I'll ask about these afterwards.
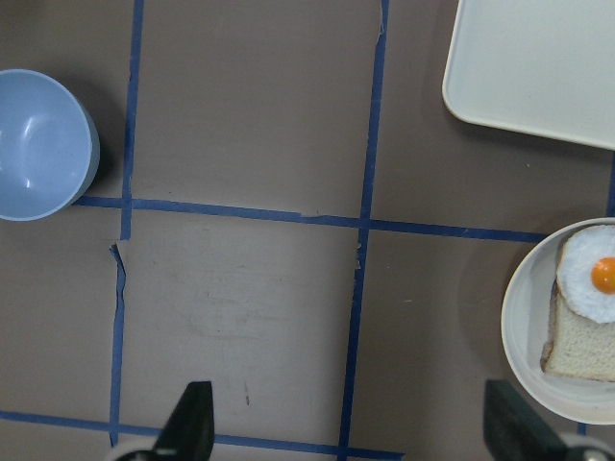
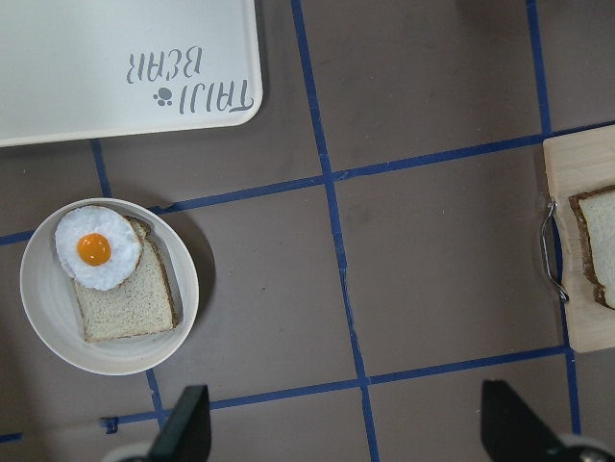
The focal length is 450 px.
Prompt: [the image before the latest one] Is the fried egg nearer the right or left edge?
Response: Right

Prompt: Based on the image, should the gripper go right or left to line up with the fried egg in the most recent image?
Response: Left

